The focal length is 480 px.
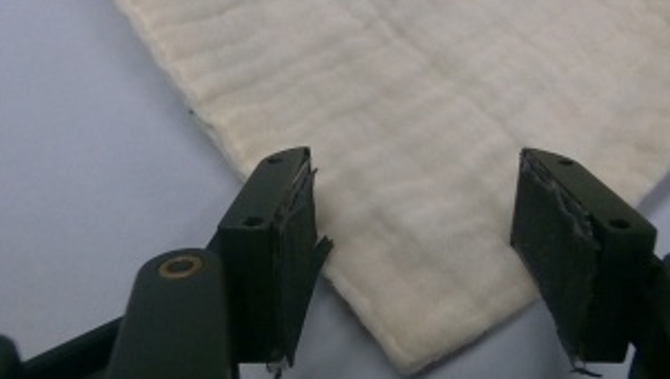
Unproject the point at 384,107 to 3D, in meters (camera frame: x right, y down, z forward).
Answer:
(0.012, -0.020, 0.115)

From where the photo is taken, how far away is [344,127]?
0.11 meters

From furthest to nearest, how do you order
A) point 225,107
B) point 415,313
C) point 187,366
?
point 225,107 > point 415,313 > point 187,366

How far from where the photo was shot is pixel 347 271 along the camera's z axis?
3.84 inches

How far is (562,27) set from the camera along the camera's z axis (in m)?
0.13

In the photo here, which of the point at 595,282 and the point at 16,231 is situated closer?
the point at 595,282

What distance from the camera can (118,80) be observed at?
0.14m

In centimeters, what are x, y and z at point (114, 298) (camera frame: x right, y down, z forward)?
(-5.0, 2.5, 11.6)

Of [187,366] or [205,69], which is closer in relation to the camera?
[187,366]

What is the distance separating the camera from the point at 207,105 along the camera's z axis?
117mm

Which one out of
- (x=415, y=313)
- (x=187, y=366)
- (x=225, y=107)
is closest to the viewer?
(x=187, y=366)

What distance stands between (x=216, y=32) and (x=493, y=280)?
0.09 m

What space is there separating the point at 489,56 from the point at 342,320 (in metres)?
0.08

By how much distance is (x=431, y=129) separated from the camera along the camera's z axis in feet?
0.36

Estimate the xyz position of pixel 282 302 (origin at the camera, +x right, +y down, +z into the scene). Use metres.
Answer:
(-0.008, 0.018, 0.077)

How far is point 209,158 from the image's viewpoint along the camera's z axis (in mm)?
125

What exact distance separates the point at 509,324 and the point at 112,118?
114 millimetres

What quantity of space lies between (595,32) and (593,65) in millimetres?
12

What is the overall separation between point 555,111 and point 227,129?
0.265ft

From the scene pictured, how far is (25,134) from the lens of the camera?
13.8 centimetres

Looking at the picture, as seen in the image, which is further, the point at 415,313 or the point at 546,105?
the point at 546,105

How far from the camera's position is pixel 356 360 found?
103mm

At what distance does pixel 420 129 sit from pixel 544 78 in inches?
1.66
